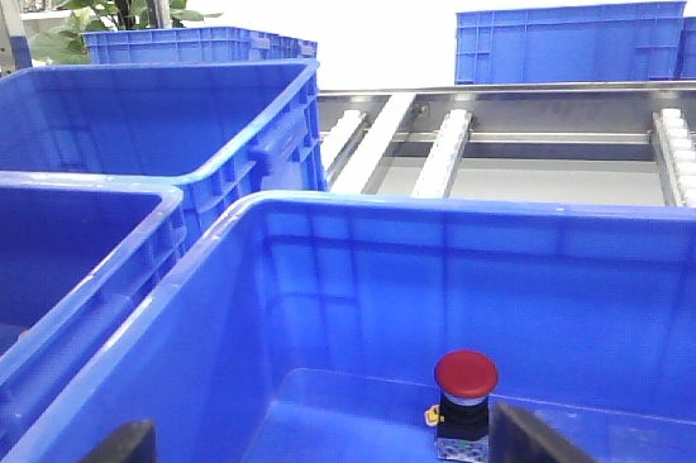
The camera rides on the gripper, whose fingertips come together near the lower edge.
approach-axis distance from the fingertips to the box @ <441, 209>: 27.3 cm.
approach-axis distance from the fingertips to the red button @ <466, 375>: 23.4 cm.
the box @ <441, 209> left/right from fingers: Right by 7.8 cm.
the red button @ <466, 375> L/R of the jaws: Right.
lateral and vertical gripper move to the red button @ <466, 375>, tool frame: Right by 9.2 cm / down by 10.9 cm.
